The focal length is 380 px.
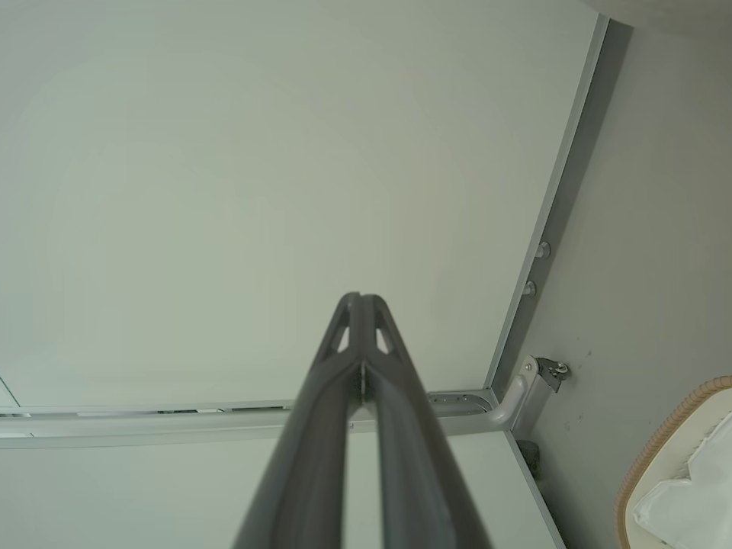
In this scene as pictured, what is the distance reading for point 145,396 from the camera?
32.46 inches

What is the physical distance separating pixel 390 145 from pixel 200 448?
2.254ft

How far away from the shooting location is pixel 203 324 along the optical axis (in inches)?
29.35

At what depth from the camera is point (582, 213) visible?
0.716 meters

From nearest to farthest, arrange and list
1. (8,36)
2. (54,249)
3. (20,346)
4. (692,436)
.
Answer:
(692,436) → (8,36) → (54,249) → (20,346)

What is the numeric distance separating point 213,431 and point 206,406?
0.378 feet

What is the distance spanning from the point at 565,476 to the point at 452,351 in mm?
332

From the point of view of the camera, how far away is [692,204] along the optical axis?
19.66 inches

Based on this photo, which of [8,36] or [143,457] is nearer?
[8,36]

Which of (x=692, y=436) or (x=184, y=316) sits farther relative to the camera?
(x=184, y=316)

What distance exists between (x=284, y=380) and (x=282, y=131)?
1.802ft

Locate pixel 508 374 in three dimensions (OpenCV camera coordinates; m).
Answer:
(0.370, 0.262, 0.990)

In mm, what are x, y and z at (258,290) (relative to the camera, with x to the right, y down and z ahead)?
(-213, 33, 729)

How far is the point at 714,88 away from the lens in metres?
0.462

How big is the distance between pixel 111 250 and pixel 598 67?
2.997 feet

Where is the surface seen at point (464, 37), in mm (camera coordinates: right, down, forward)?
(145, -349, 549)

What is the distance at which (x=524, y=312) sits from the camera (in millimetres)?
920

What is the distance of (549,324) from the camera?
0.827 m

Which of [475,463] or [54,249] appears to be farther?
[475,463]

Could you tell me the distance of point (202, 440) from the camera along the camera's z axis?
0.751 metres

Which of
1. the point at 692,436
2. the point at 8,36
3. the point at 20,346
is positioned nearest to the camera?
the point at 692,436

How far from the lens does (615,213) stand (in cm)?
63.4

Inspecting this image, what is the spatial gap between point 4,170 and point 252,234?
38.9cm
